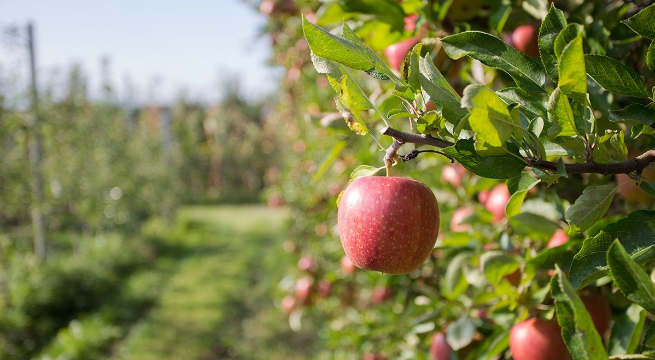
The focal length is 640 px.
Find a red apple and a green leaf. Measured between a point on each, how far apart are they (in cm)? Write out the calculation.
Red apple: at (387, 223), depth ~ 49.6 cm
Green leaf: at (498, 58), depth ~ 48.6 cm
Difference across the image ~ 15.1 cm
Depth difference = 49.6 - 48.6 = 1.0 cm
Straight-line distance = sqrt(difference across the image**2 + depth difference**2) = sqrt(15.1**2 + 1.0**2) = 15.1 cm
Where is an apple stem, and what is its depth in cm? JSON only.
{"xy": [392, 155], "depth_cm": 49.0}
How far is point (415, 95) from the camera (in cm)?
49.3
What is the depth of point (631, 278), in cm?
40.7
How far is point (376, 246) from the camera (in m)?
0.501
